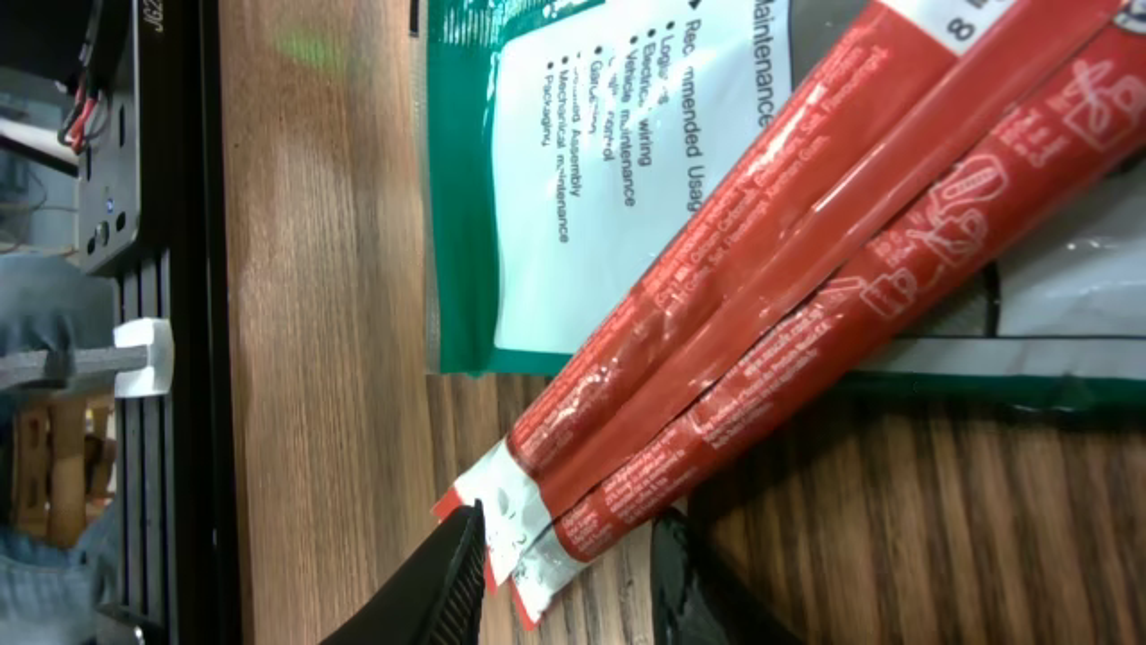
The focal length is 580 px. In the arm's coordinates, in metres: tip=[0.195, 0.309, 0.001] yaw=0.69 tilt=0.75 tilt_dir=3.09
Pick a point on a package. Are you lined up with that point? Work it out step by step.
Package: at (901, 101)
Where the gripper would land if it went straight down: (565, 534)
Offset right in the image ≈ 0.050 m
Offset up in the image ≈ 0.057 m
Image right, in the arm's axes = (cos(yaw), sin(yaw)) = (cos(0.69), sin(0.69)) = (0.771, 0.637)
Image up, in the arm's axes = (-sin(yaw), cos(yaw)) = (-0.637, 0.771)
Move = offset right × image right + offset up × image up = 0.050 × (0.771, 0.637) + 0.057 × (-0.637, 0.771) = (0.002, 0.076) m
New position = tip + move = (0.195, 0.309) + (0.002, 0.076) = (0.197, 0.385) m
Distance to move = √(0.002² + 0.076²) = 0.076 m
Lined up (within 0.02 m)? 0.076 ≥ 0.02, so no
